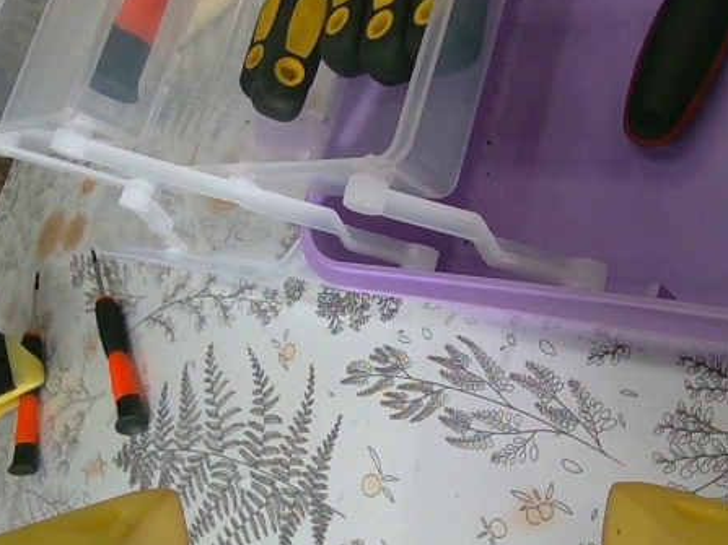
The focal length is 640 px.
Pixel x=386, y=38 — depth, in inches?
6.1 inches
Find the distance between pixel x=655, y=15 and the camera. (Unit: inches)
7.6 inches
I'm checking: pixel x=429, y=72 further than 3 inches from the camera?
yes
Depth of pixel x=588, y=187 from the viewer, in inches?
8.1 inches
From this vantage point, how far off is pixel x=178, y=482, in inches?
11.7 inches
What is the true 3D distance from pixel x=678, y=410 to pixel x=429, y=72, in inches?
4.5 inches
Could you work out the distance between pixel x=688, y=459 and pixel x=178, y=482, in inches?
8.8 inches
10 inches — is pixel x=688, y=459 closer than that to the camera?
yes
